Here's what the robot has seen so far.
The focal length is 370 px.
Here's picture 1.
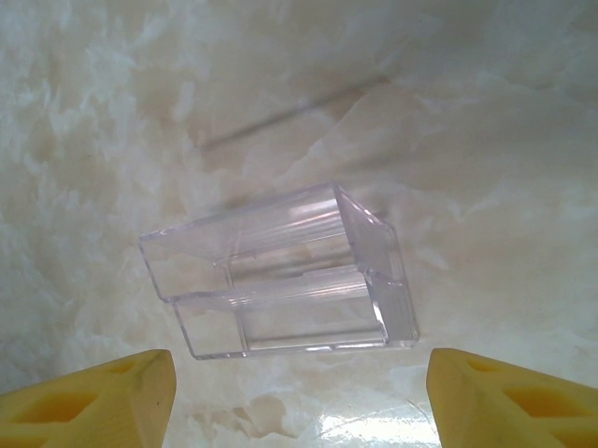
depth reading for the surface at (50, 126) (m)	0.293
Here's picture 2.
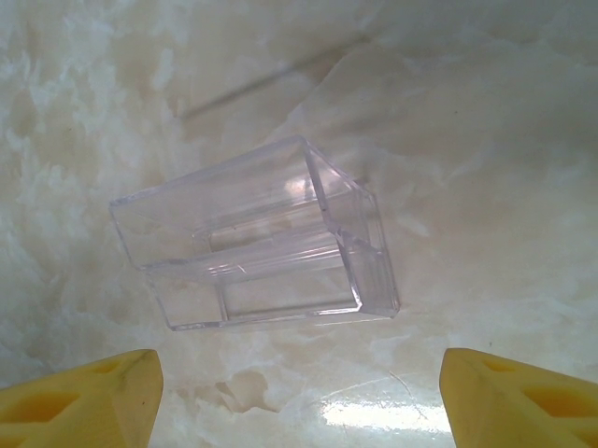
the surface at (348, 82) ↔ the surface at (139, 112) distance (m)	0.141
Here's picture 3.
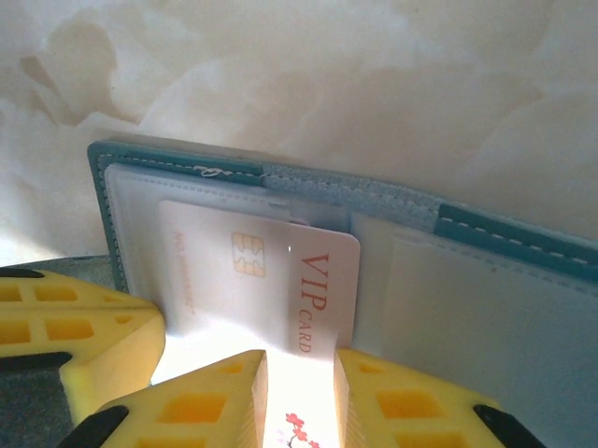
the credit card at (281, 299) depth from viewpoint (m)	0.095
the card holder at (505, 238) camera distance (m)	0.072
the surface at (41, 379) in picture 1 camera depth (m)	0.330
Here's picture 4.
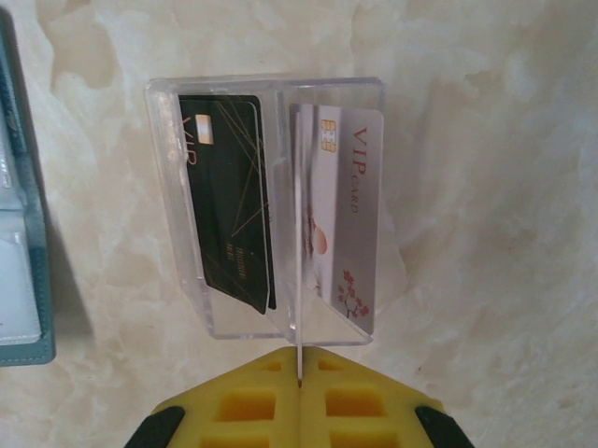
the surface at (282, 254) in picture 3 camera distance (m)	0.090
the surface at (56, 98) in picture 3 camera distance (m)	0.111
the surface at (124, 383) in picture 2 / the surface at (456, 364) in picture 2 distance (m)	0.073
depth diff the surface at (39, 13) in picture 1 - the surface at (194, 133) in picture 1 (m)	0.055
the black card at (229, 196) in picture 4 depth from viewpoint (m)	0.144
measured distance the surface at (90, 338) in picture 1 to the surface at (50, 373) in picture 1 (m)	0.071
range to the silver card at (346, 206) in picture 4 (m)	0.135
